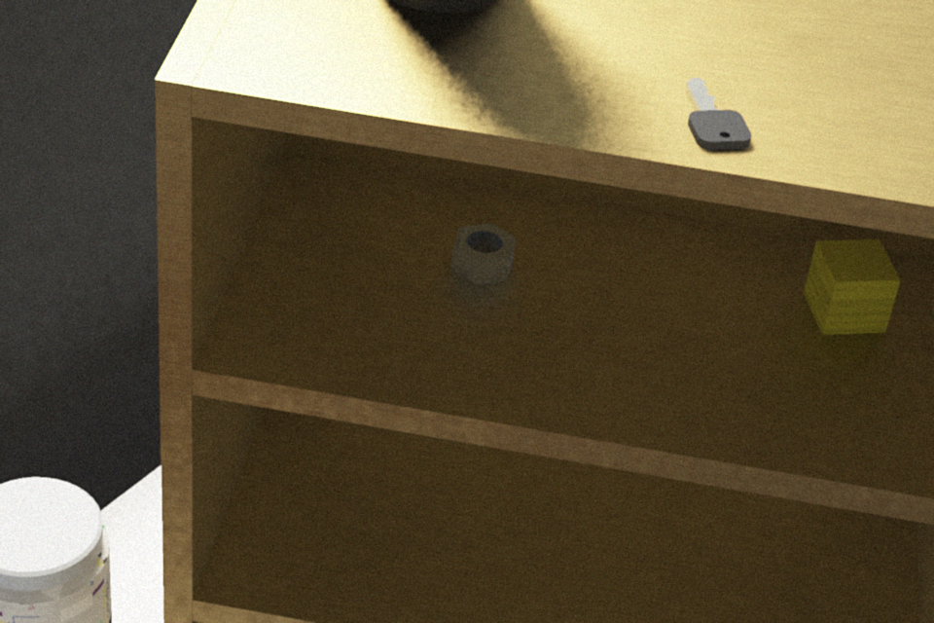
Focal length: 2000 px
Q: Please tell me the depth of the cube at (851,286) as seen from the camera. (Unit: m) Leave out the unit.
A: 0.866
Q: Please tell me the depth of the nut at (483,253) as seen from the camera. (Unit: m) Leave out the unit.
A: 0.883
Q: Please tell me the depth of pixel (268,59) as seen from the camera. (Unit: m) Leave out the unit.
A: 0.758
